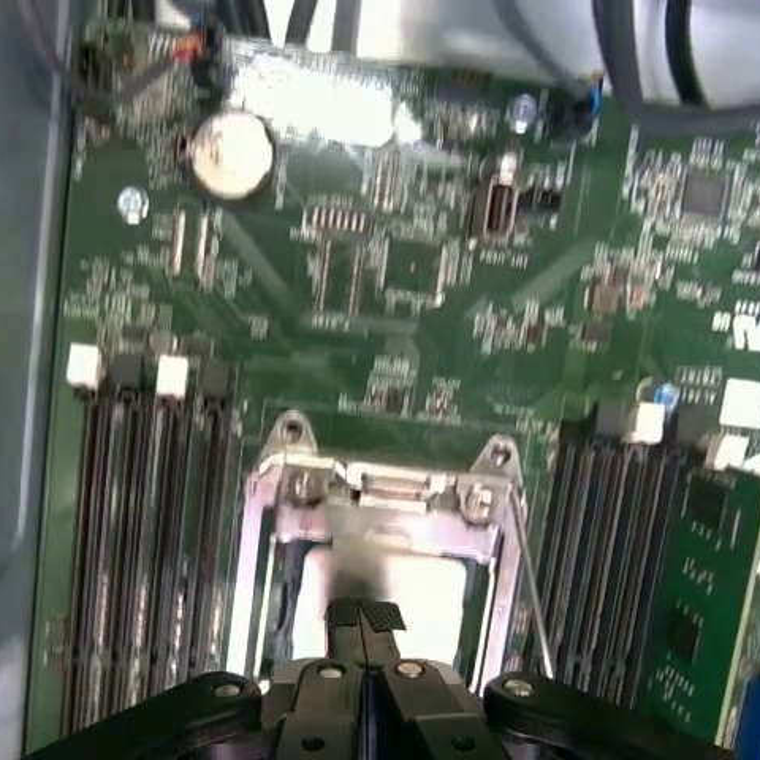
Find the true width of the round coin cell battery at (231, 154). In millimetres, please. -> My estimate is 22 millimetres.
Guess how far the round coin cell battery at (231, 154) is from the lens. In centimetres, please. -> The camera is 15.3 centimetres from the round coin cell battery at (231, 154).
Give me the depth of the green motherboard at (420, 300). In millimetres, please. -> Roughly 165 millimetres from the viewpoint.
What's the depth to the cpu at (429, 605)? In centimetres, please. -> 16.6 centimetres, roughly.
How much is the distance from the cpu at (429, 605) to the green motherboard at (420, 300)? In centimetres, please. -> Roughly 8.1 centimetres.
